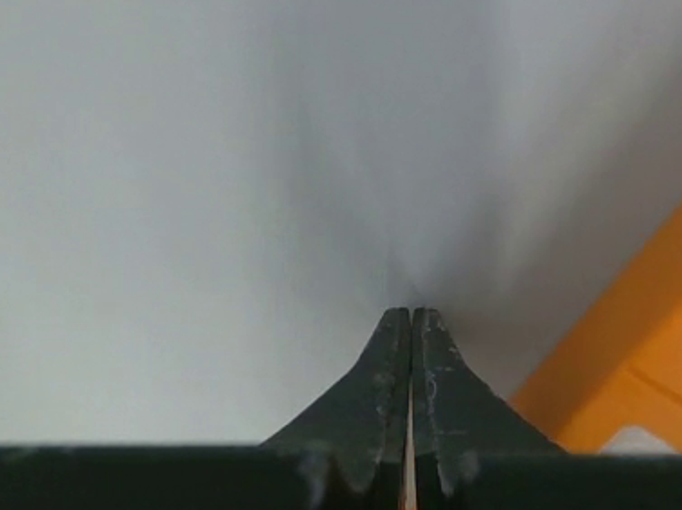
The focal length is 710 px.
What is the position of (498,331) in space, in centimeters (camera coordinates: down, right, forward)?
(1.6, 3.4, 14.8)

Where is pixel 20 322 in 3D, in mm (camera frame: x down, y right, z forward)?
(18, -84, 197)

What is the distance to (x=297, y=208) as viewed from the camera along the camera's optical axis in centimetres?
15.2

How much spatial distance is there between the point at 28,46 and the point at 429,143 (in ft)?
0.29

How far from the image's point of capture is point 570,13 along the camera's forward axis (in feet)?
0.38

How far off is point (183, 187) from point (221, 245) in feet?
0.05

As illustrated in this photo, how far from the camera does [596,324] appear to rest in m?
0.13

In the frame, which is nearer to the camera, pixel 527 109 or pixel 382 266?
pixel 527 109

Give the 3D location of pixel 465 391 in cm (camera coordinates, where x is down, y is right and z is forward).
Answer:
(1.9, 1.7, 9.7)

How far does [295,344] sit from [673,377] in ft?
0.29

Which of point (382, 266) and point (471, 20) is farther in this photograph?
point (382, 266)

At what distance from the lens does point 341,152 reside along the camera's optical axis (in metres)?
0.14

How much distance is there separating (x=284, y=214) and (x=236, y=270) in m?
0.02

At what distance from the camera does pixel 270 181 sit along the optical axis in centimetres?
15.1

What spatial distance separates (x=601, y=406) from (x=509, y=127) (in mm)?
52

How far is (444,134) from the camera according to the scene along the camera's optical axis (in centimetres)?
13.3

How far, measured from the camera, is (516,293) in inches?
5.63

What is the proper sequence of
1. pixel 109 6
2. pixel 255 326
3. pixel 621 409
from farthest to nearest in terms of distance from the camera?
pixel 255 326 → pixel 109 6 → pixel 621 409

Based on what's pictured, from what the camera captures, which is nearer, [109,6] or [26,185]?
[109,6]

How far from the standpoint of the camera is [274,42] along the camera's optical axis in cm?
13.7

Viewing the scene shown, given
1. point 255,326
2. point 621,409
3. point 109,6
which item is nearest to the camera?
point 621,409

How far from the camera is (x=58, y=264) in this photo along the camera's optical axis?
18.3 cm

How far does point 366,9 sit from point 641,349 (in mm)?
76
